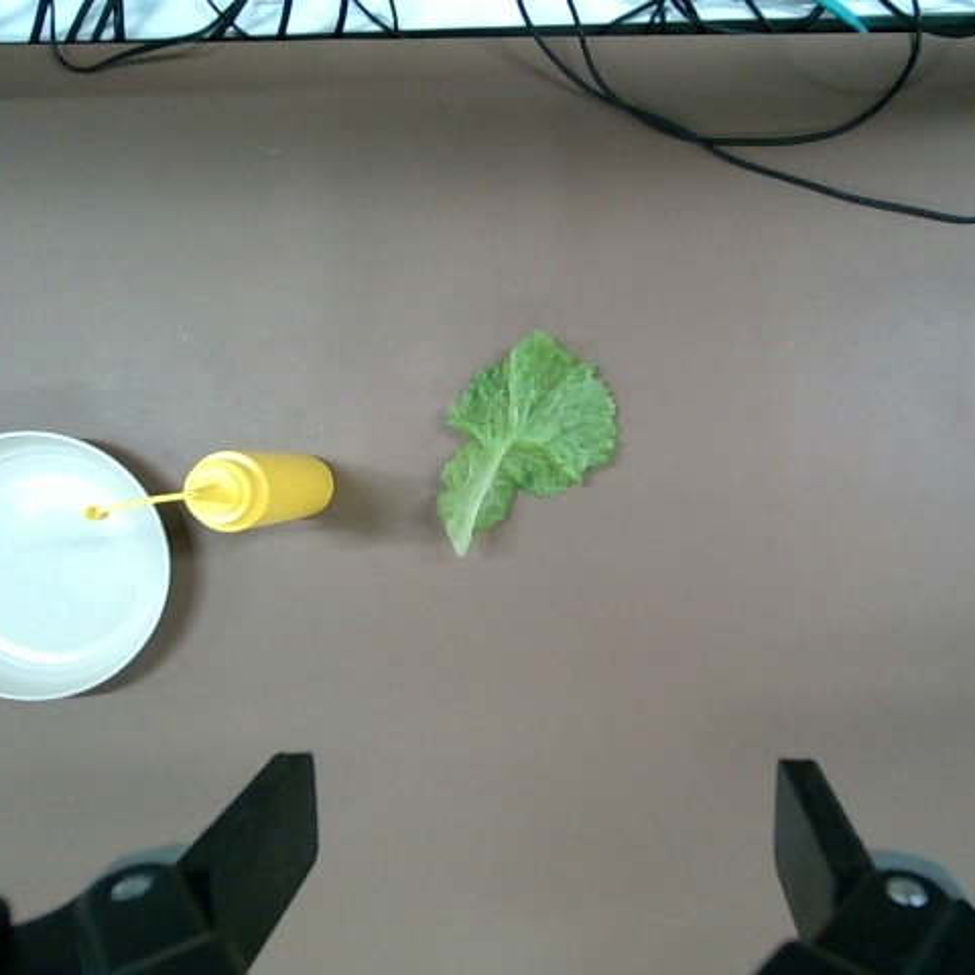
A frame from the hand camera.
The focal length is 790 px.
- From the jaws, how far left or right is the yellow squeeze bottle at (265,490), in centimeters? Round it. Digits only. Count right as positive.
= -19
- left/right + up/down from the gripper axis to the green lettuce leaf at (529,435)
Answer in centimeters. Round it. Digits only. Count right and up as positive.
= (-4, 5)
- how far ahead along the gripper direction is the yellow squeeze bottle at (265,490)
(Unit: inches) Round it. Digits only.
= 12
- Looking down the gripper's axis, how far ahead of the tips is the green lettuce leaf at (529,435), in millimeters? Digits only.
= 430
